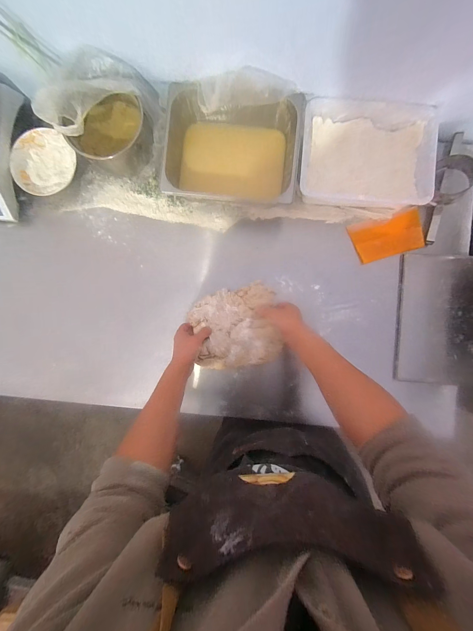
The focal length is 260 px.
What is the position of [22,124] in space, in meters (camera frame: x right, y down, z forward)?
(-0.602, -0.535, 0.717)

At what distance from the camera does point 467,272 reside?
677 mm

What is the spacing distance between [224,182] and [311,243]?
295 mm

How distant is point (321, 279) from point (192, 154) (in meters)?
0.499

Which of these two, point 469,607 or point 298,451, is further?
point 298,451

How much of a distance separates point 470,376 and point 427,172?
537 mm

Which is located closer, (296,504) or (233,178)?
(296,504)

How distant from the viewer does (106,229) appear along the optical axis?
715mm

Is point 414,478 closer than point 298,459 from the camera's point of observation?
Yes

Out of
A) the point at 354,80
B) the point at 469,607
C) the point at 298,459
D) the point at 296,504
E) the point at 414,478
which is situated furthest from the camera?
the point at 354,80

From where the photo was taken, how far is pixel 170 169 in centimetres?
63.6

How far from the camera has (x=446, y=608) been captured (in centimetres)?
17.8

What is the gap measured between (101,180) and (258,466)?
2.654 ft

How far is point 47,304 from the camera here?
75.9cm

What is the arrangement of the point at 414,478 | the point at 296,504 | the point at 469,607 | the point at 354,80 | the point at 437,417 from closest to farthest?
the point at 469,607, the point at 296,504, the point at 414,478, the point at 354,80, the point at 437,417

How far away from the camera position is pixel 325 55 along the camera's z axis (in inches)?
22.63

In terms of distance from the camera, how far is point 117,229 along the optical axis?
0.715 metres

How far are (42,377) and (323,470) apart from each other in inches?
31.25

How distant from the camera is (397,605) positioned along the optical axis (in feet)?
0.605

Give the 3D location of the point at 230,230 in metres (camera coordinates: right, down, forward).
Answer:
(-0.017, -0.234, 0.708)

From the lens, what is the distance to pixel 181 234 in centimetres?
70.7

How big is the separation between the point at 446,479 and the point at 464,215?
0.707 metres

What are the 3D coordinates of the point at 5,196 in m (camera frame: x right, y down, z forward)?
(-0.596, -0.307, 0.660)
